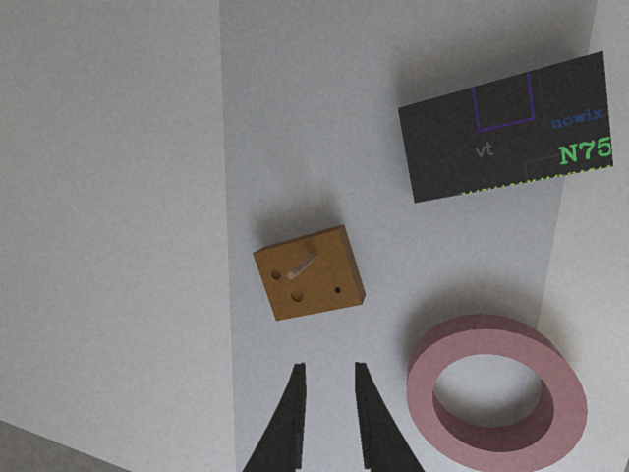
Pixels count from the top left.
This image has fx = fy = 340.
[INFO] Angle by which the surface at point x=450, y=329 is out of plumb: 1°
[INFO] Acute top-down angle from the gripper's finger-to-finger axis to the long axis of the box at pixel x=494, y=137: 11°
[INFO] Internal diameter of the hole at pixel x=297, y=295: 10mm
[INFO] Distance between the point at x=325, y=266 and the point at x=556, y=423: 184mm
